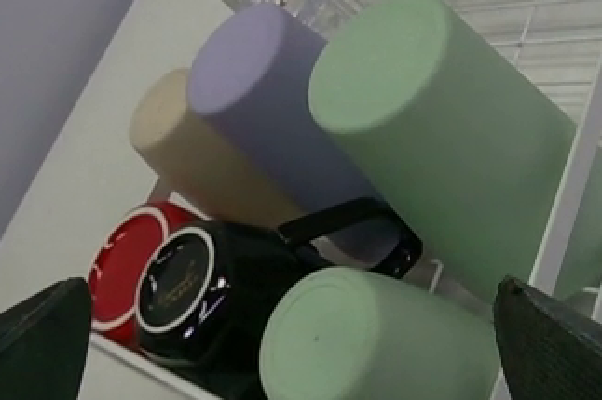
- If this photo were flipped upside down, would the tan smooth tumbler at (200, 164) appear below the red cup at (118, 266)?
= yes
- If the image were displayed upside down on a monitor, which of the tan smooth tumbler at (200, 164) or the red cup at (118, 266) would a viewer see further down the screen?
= the tan smooth tumbler
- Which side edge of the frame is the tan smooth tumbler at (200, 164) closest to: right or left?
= left
